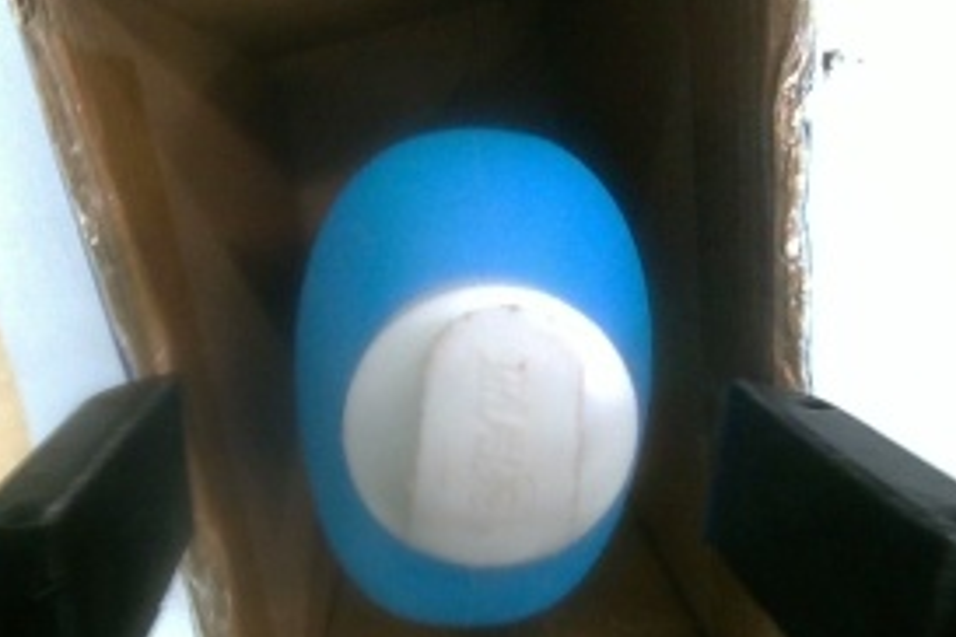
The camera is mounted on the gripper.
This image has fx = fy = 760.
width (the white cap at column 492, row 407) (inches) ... 1.3
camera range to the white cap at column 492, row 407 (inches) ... 3.1
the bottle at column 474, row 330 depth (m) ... 0.078
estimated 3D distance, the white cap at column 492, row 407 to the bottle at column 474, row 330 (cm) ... 0.8
